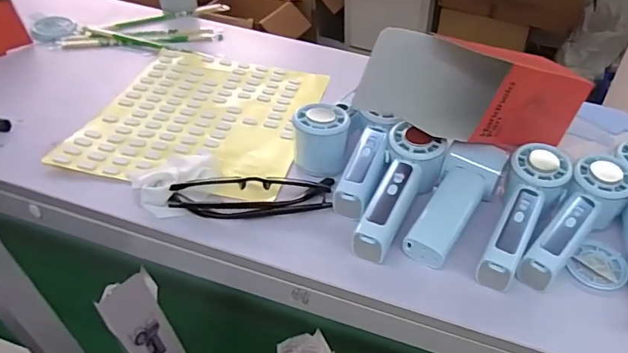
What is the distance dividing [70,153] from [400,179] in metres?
0.342

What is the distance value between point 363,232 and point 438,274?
77 millimetres

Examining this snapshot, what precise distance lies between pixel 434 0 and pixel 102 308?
8.277 feet

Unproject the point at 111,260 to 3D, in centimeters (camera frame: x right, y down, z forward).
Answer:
(-28.5, 12.3, 73.5)

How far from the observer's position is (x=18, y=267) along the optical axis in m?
0.665

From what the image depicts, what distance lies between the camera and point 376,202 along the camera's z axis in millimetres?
426

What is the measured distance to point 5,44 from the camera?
694 mm

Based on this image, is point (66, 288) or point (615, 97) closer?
point (66, 288)

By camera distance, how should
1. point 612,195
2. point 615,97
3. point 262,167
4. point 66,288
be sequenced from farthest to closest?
point 615,97
point 66,288
point 262,167
point 612,195

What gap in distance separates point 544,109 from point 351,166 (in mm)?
210

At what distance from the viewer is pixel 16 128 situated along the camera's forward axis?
576 mm

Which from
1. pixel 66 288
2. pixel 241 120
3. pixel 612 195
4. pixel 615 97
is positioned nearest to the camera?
pixel 612 195

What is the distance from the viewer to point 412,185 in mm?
446

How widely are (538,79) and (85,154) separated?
465 millimetres

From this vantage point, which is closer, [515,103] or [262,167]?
[515,103]

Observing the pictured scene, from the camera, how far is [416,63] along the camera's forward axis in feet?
1.383

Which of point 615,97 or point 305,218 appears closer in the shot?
point 305,218

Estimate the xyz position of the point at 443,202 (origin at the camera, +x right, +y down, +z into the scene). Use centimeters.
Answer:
(12.3, 2.4, 43.2)

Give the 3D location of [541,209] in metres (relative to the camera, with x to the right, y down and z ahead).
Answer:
(0.216, 0.030, 0.420)

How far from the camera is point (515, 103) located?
42.9cm

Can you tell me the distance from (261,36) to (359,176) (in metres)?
0.395

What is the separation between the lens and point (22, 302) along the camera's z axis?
691 mm

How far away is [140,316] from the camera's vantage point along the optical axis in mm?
737
